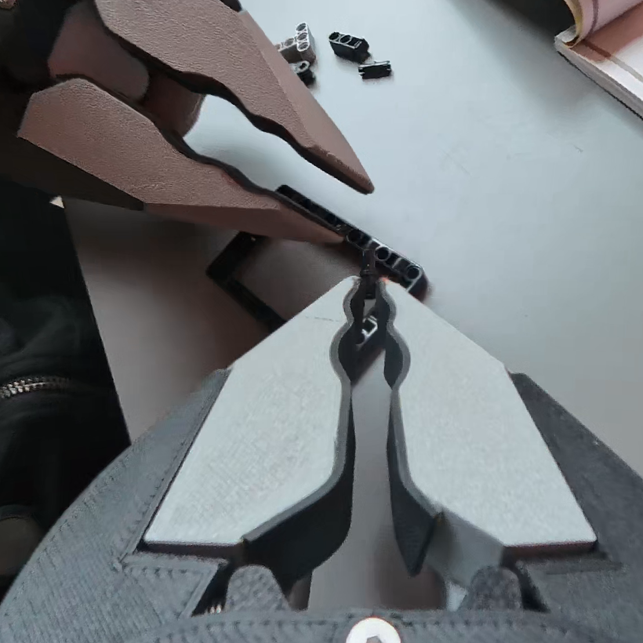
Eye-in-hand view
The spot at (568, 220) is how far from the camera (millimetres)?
I'd say 164 mm.
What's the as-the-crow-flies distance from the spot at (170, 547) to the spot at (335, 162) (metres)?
Just about 0.121 m.
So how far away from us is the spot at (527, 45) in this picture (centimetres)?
Roughly 20.3 cm from the viewpoint.
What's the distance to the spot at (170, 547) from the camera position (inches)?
Its depth is about 2.6 in.
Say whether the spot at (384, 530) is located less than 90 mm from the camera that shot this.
Nope.
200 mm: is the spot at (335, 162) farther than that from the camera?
Nope.
